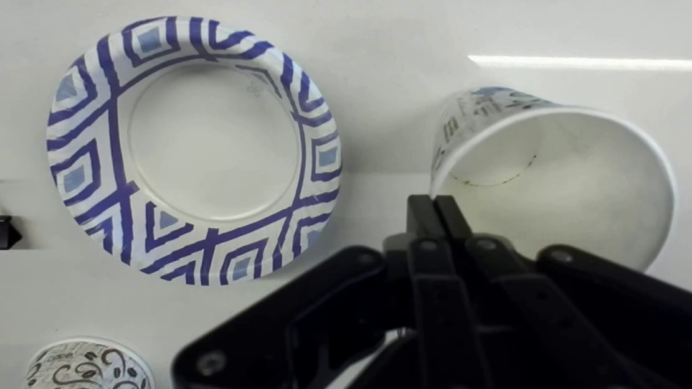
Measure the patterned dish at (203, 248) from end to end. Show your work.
Real size ≈ 14.8 cm
Edge pixels: (52, 104), (336, 198)
Size in pixels = √((336 − 52)² + (198 − 104)²) = 299 px
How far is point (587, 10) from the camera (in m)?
0.252
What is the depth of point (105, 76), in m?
0.224
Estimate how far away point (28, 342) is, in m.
0.321
